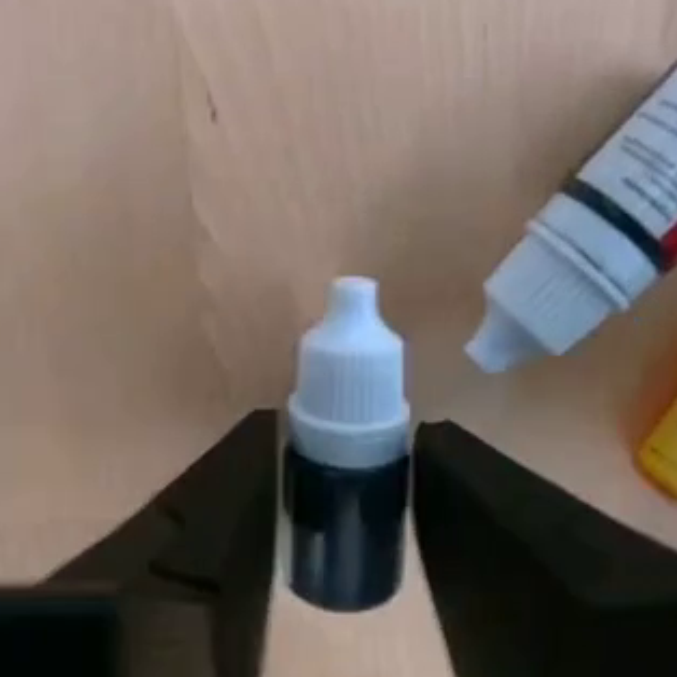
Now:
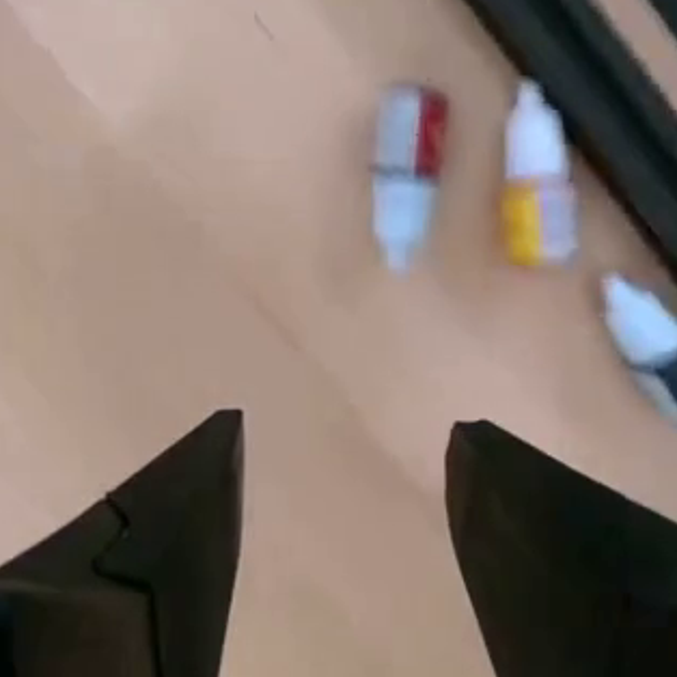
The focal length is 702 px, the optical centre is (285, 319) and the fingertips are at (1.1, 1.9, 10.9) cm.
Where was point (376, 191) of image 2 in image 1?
[538, 225]
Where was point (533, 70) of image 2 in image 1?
out of view
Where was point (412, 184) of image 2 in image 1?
[637, 257]
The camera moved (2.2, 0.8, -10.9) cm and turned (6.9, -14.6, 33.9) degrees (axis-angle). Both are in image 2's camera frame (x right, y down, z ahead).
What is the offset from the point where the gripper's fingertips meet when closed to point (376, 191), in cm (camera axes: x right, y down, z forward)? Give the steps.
In image 1: (538, 225)
Lens distortion: small
Without the rotation = (538, 225) rotated by (-6.9, 14.6, -33.9) degrees = (660, 108)
Parallax in x = 660 − 376 = 284 px
Pixels from centre = 660 − 285 = 375 px
Depth = (focal length × move right − pixels from centre × move ahead) ÷ parallax = (702 × 2.2 − 375 × (-10.9)) ÷ 284 = (1544.4 − (-4087.5)) ÷ 284 = 5631.9 ÷ 284 = 19.8 cm
Right of the camera = (x − centre x) × depth ÷ focal length = (376 − 285) × 19.8 ÷ 702 = 2.6 cm
Down from the camera = (y − centre y) × depth ÷ focal length = (191 − 319) × 19.8 ÷ 702 = -3.6 cm
Offset = (right, down, depth) − fingertips = (2.6, -3.6, 19.8) − (1.1, 1.9, 10.9) = (1.5, -5.5, 8.9) cm
Between the fingers? no
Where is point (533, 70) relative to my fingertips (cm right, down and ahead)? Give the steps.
In image 1: out of view, so can't triangulate
Estimated depth ≈ 18.5 cm
Right of the camera = (x − centre x) × depth ÷ focal length = (533 − 285) × 18.5 ÷ 702 = 6.5 cm
Down from the camera = (y − centre y) × depth ÷ focal length = (70 − 319) × 18.5 ÷ 702 = -6.6 cm
Offset = (right, down, depth) − fingertips = (6.5, -6.6, 18.5) − (1.1, 1.9, 10.9) = (5.4, -8.5, 7.6) cm
Between the fingers? no
